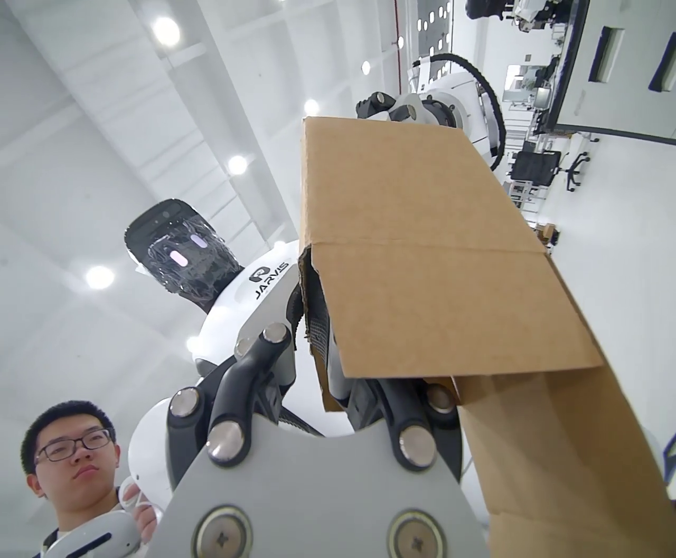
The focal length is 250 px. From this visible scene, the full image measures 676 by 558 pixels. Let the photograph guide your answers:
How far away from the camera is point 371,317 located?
6.9cm

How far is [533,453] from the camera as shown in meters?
0.076

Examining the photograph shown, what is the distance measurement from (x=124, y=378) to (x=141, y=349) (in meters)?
0.402

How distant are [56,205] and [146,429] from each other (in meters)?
3.171

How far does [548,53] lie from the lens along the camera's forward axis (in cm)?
376.7

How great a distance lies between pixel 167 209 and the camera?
48.0 centimetres

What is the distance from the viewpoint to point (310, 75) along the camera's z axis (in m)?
4.237

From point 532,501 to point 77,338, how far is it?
382.8 cm

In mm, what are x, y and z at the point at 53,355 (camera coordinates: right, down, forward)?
(-2878, 839, 2507)

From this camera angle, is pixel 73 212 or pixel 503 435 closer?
pixel 503 435

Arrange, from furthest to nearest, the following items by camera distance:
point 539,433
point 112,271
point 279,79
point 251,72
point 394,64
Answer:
point 394,64, point 279,79, point 251,72, point 112,271, point 539,433

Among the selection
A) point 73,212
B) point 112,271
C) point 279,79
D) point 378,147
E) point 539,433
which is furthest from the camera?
point 279,79

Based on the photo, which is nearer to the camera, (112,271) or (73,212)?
(73,212)

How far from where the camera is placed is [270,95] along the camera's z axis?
3818 millimetres

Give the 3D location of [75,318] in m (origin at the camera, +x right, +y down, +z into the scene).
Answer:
(-2.673, 0.463, 2.590)

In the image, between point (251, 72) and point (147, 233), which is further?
point (251, 72)

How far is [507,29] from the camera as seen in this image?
12.947 ft

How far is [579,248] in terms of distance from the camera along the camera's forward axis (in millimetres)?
2465

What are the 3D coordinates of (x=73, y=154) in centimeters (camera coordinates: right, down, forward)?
(-245.5, -117.0, 229.2)

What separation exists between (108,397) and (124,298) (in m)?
1.272

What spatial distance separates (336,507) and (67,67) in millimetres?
3782

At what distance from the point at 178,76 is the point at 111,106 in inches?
37.47

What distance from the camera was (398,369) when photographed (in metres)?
0.062
